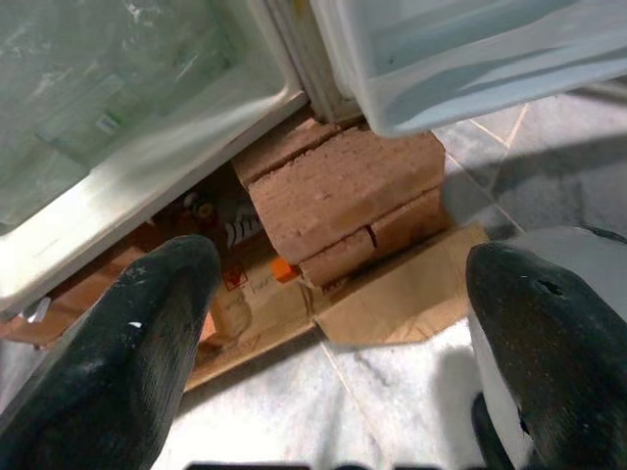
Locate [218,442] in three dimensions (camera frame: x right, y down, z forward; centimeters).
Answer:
(-14.0, 29.1, 55.9)

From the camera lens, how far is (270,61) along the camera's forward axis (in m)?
0.408

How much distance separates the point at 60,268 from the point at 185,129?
21.2 cm

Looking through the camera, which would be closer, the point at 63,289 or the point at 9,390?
the point at 63,289

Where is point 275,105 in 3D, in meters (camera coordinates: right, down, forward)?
(-0.046, -0.146, 0.432)

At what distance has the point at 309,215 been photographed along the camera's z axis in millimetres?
429

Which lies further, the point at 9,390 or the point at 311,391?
the point at 9,390

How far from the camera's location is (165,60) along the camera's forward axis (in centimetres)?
42.4

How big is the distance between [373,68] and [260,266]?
16.52 inches

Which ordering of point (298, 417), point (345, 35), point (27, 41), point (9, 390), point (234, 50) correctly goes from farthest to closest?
point (9, 390), point (298, 417), point (234, 50), point (27, 41), point (345, 35)

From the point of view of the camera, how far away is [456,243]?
503 millimetres

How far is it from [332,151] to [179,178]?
175 millimetres

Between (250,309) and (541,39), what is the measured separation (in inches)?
19.47

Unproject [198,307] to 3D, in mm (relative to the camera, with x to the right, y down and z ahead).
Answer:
(-26, 15, 85)

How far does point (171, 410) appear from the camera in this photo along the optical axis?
7.5 cm

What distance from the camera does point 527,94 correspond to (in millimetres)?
298

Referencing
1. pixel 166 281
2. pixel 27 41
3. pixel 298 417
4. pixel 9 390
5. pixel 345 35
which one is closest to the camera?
pixel 166 281

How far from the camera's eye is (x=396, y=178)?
422 mm

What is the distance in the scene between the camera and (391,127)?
316 mm

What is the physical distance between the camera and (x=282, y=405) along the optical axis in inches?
21.77

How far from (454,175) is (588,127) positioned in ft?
0.684

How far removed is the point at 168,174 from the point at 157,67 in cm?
11.7

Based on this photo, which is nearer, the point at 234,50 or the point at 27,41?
the point at 27,41
